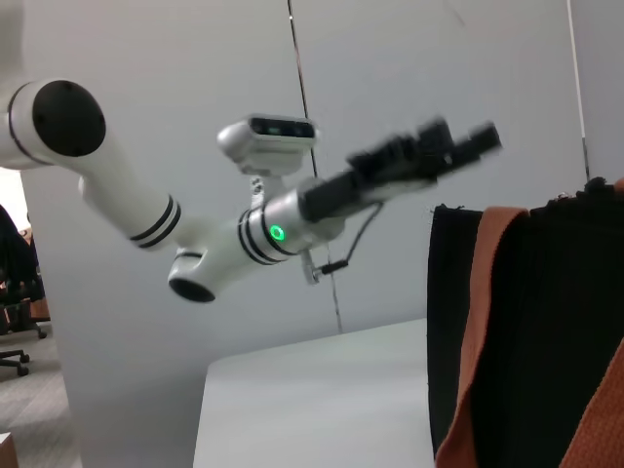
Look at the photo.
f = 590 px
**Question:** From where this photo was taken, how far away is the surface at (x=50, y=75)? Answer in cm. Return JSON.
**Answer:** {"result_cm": 77.8}

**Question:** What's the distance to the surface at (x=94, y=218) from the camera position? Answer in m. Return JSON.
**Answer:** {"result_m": 0.797}

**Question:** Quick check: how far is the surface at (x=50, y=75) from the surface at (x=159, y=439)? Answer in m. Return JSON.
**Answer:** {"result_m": 0.514}

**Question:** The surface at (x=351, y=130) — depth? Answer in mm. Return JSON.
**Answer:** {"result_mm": 846}

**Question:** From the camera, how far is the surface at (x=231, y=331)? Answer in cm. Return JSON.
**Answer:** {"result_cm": 83.9}

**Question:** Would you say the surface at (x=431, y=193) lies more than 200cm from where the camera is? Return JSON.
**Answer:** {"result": false}

